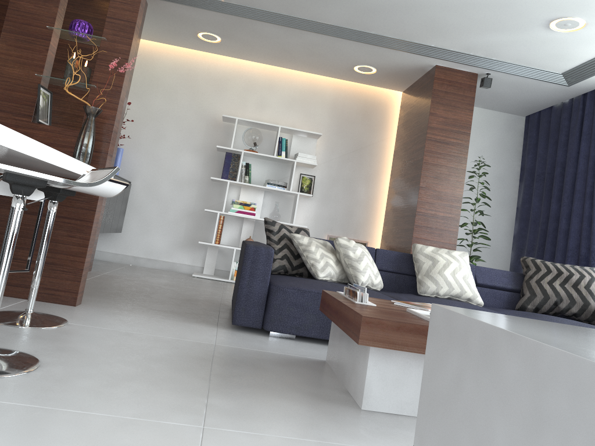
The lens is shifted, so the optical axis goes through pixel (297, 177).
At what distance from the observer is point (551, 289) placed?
385cm

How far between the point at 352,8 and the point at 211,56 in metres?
2.35

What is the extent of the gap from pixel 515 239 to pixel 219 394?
5265 millimetres

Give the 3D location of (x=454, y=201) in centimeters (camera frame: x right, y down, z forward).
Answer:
(156, 24, 510)

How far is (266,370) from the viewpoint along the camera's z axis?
2.17m

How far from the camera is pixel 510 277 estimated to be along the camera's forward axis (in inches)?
162

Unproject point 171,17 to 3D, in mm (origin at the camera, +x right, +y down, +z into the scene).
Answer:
(-1258, -1601, 5131)

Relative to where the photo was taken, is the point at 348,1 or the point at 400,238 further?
the point at 400,238

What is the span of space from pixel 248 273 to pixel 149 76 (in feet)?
12.4

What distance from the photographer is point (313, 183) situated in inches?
240

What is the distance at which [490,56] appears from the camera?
4.80m

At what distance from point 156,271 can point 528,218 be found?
4.29 m

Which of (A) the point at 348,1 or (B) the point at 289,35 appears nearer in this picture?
(A) the point at 348,1

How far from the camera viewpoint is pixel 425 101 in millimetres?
5342

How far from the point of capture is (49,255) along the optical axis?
9.42 feet

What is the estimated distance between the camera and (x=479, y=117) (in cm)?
634

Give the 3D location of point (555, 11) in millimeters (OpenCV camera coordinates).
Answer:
(1929, -1235, 3833)

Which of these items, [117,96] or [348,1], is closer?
[117,96]

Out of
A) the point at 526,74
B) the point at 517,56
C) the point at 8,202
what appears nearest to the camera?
the point at 8,202

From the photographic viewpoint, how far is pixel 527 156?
617 centimetres

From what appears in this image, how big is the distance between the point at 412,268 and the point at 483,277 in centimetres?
60

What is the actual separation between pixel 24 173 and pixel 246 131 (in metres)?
4.26

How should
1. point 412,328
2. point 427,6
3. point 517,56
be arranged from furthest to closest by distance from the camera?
point 517,56, point 427,6, point 412,328
